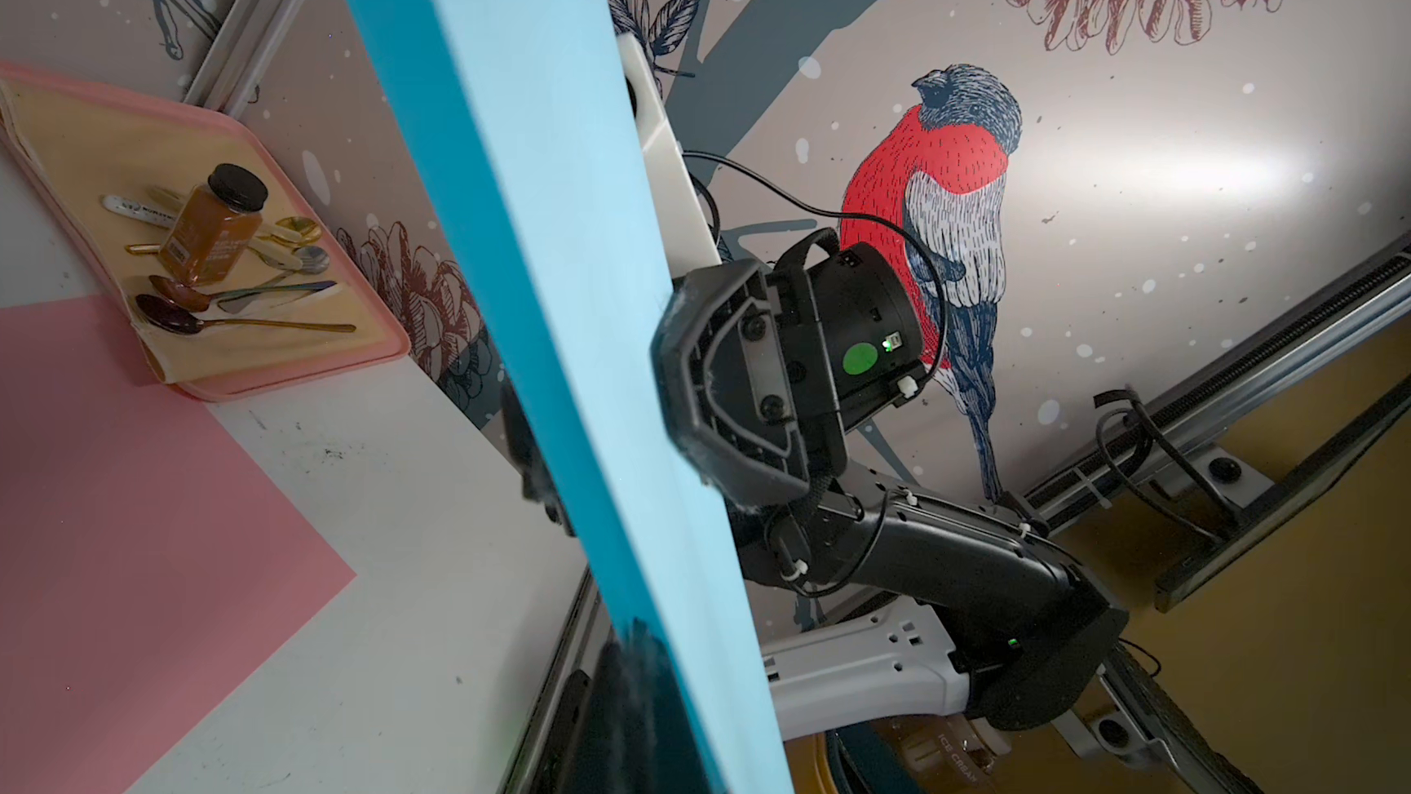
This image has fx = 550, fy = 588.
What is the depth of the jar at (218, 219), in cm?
47.4
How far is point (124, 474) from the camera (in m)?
0.376
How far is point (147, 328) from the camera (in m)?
0.432
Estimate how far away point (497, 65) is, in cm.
6.3
